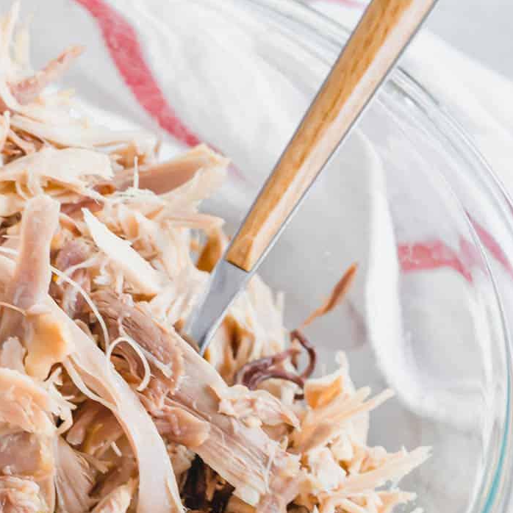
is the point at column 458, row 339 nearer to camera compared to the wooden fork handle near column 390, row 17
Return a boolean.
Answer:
false
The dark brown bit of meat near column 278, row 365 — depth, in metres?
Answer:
approximately 0.469 metres
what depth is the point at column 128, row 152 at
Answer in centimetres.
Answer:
approximately 48.1 centimetres
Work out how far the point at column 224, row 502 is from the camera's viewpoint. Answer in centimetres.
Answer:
approximately 44.0 centimetres
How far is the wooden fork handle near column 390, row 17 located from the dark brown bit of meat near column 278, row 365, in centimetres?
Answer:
approximately 9.9 centimetres
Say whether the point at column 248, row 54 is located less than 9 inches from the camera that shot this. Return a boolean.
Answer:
false
